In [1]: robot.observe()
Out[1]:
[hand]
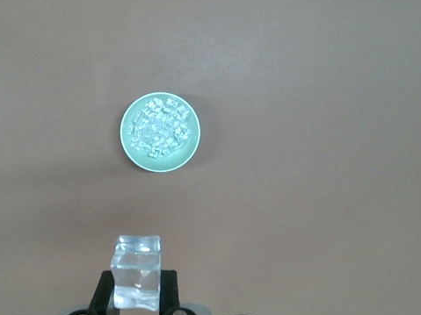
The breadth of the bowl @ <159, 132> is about 138 mm.
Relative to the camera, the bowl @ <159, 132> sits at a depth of 600 mm.
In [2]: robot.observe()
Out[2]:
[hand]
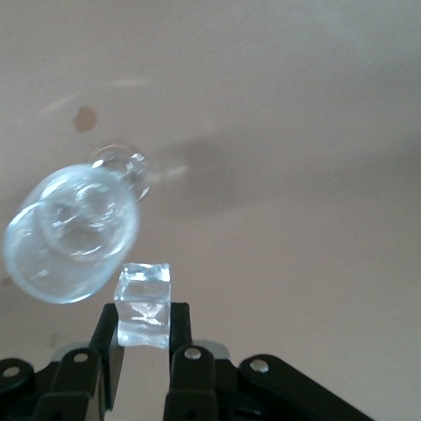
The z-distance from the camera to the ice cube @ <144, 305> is 151 mm.
